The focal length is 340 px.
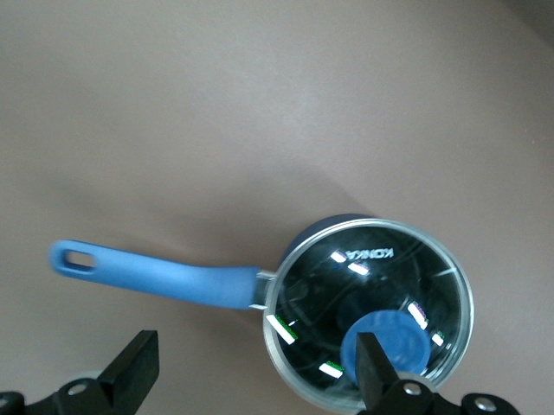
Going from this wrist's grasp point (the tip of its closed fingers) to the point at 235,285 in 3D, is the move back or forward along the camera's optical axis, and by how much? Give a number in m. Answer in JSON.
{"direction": "forward", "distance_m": 0.112}

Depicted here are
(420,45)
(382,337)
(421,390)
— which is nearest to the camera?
(421,390)

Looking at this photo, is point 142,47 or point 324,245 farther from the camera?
point 142,47

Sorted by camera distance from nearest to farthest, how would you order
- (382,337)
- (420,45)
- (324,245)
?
1. (382,337)
2. (324,245)
3. (420,45)

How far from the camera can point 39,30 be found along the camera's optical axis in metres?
0.33

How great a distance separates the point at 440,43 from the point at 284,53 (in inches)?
6.02

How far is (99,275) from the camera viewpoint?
0.26 metres

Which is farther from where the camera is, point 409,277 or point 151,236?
point 151,236

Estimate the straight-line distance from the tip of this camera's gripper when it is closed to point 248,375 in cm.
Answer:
24.4

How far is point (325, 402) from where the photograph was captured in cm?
27.8

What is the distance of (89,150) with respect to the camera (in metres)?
0.34

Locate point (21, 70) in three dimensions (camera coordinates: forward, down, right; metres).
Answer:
(0.336, -0.142, -0.261)

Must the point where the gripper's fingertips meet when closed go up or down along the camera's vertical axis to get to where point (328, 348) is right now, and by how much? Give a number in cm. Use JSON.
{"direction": "down", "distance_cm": 5.3}

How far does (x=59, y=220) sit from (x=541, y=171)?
0.51 meters

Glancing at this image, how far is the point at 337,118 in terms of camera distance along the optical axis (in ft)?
1.10

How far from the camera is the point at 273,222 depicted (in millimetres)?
352

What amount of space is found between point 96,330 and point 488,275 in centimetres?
43.1

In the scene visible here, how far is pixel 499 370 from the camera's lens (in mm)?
366

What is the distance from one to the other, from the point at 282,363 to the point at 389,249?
12.9 cm

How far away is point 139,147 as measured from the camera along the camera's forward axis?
0.34 metres

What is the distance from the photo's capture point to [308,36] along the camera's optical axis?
32.8 centimetres

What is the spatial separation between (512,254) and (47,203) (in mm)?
496

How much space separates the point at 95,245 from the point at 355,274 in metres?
0.21

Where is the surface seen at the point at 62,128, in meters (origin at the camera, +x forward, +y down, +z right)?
(0.343, -0.086, -0.224)

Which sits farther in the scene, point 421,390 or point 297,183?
point 297,183

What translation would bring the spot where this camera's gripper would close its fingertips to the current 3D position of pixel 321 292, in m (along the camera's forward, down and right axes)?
(0.112, 0.005, 0.045)

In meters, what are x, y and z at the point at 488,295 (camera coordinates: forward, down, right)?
(0.356, 0.090, 0.224)
